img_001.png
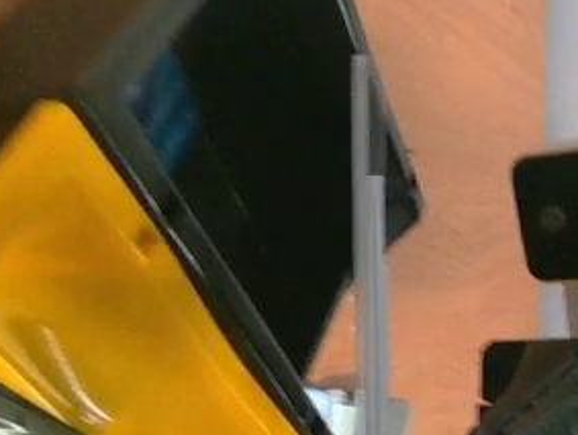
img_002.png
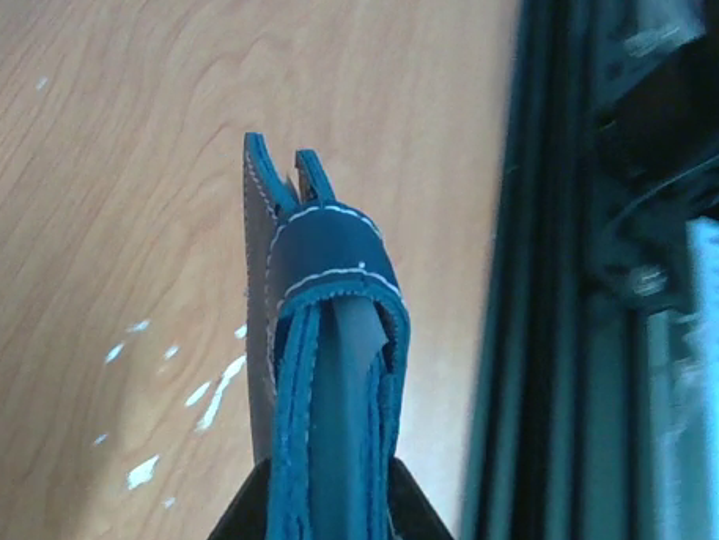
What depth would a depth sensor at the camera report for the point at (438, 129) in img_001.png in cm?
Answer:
54.7 cm.
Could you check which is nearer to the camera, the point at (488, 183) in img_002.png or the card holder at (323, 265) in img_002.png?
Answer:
The card holder at (323, 265) in img_002.png.
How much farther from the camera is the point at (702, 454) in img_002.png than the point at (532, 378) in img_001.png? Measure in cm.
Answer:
11.1 cm.
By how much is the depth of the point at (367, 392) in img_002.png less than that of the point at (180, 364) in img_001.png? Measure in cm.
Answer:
12.2 cm.
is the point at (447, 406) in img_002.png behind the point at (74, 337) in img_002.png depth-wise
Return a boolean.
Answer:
True
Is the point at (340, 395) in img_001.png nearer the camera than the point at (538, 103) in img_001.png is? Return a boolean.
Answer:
True
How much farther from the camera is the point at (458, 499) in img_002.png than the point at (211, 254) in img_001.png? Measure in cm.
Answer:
6.2 cm.
